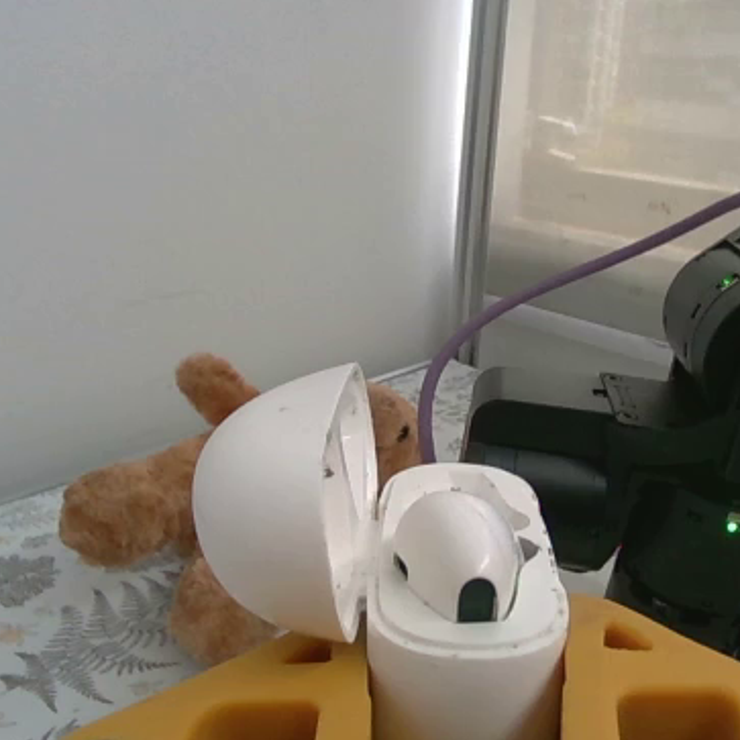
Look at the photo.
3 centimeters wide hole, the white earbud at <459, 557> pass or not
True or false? True
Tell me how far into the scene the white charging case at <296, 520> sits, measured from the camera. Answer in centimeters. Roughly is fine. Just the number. 8
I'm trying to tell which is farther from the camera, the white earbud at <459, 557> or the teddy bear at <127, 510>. teddy bear
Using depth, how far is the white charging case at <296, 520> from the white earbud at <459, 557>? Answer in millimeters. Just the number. 16
